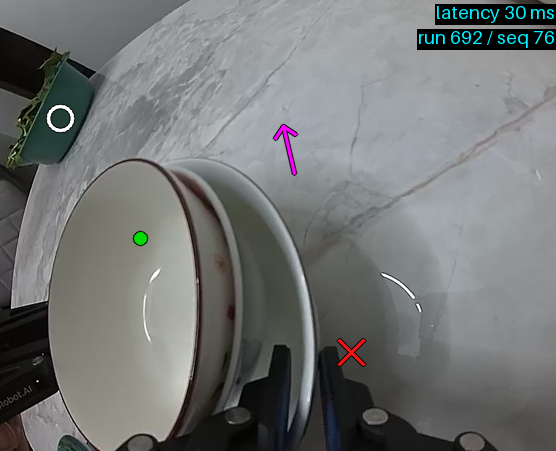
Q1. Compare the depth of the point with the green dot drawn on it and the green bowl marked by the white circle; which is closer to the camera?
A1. point with the green dot drawn on it

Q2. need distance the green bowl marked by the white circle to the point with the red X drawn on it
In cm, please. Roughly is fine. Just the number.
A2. 54

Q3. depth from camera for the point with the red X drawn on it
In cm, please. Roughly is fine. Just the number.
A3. 14

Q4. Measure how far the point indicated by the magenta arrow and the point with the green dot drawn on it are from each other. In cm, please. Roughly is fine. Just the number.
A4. 11

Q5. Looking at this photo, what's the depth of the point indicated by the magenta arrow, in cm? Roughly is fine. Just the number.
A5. 19

